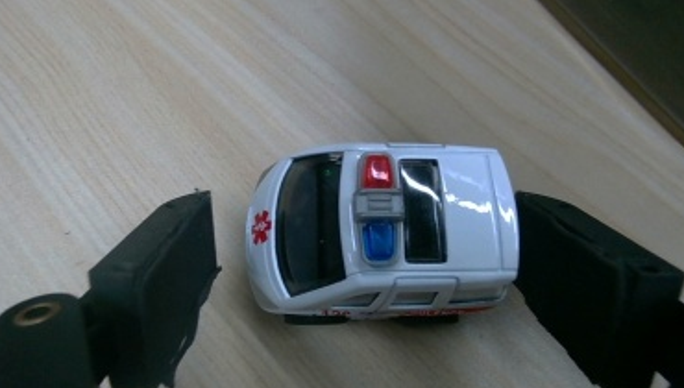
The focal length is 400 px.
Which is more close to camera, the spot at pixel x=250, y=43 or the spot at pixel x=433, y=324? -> It looks like the spot at pixel x=433, y=324 is nearer.
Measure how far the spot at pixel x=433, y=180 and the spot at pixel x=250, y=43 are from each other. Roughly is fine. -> About 86 mm apart.
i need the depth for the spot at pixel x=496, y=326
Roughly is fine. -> The camera is 112 mm from the spot at pixel x=496, y=326.
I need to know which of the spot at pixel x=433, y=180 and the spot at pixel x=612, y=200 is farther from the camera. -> Looks like the spot at pixel x=612, y=200.
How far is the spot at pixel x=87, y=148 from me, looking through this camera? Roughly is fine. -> It's roughly 121 mm from the lens.
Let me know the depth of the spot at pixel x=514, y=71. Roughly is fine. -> Somewhere near 136 mm.
